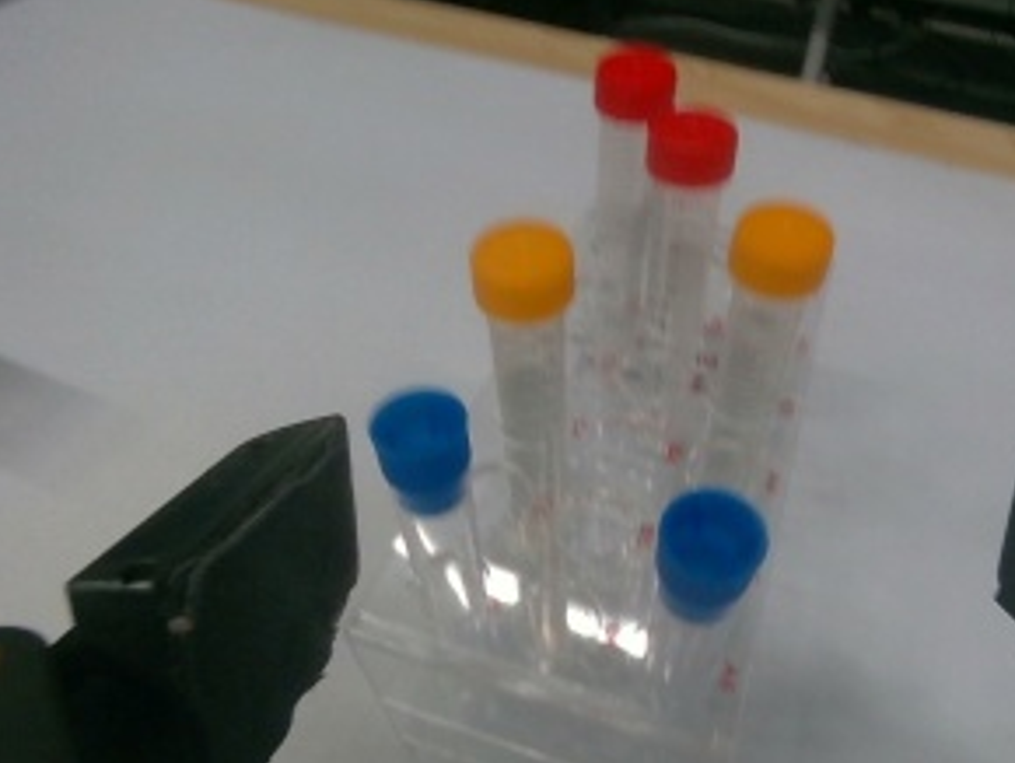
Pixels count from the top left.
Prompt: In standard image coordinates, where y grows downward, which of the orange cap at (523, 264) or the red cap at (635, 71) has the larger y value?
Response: The orange cap

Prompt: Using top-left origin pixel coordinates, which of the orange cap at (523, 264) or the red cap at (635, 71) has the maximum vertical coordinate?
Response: The orange cap

